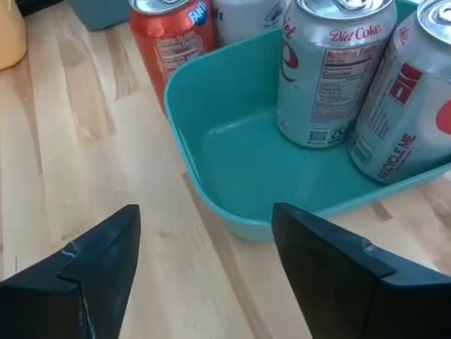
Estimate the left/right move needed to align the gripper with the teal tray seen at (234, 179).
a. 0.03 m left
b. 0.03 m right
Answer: b. 0.03 m right
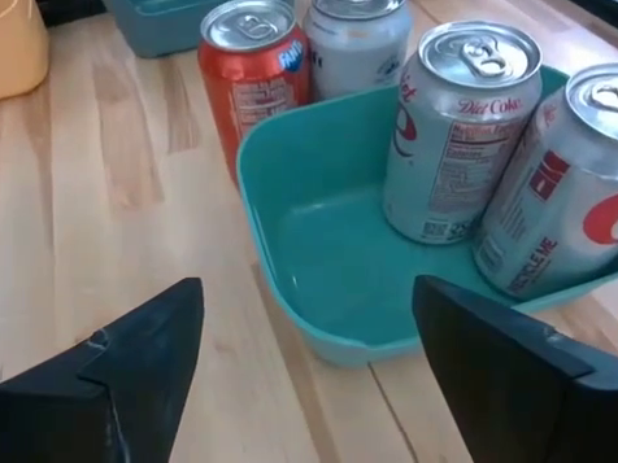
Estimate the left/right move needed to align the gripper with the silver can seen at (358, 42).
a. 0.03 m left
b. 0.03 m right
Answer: b. 0.03 m right
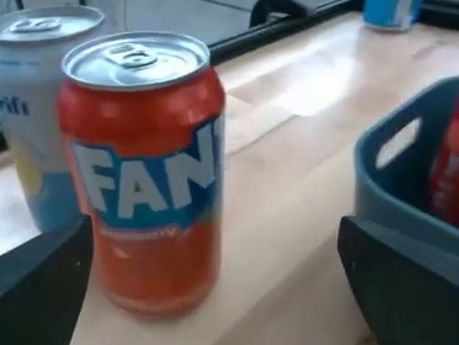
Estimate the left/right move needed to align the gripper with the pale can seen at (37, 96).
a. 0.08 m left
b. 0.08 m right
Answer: a. 0.08 m left
